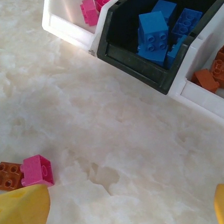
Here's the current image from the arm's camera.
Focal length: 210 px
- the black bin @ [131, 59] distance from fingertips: 21.7 cm
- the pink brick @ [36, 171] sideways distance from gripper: left 10.4 cm
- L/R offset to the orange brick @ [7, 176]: left 14.4 cm
